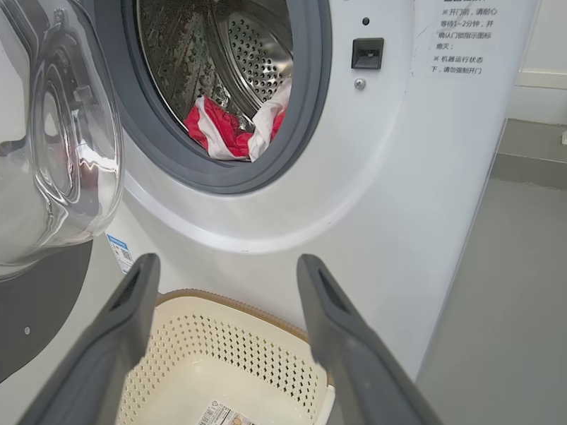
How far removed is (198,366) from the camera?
563 mm

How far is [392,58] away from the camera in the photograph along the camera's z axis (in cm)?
27.1

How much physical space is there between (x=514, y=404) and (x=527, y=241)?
0.387 meters

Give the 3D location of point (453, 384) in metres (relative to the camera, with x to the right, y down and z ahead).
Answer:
(0.244, 0.251, 0.553)

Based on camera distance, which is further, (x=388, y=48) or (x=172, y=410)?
(x=172, y=410)

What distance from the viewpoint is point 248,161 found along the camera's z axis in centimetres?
47.7

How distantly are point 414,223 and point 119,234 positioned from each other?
0.525 m

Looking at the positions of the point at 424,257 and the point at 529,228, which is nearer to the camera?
the point at 424,257

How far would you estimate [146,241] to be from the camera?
59.2 centimetres

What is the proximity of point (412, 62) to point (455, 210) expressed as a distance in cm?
11.8

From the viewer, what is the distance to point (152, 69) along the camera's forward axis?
0.501 m

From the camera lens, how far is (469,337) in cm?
62.0

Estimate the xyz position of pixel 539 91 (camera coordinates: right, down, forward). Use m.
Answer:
(0.669, -0.321, 1.024)

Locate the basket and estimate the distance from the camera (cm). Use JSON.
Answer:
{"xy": [224, 349], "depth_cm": 55.9}

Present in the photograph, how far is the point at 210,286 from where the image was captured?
55.8cm

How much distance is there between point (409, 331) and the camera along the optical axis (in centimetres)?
38.9

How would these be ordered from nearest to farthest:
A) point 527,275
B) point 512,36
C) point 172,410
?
1. point 512,36
2. point 172,410
3. point 527,275

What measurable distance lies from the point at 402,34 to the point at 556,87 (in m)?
0.919
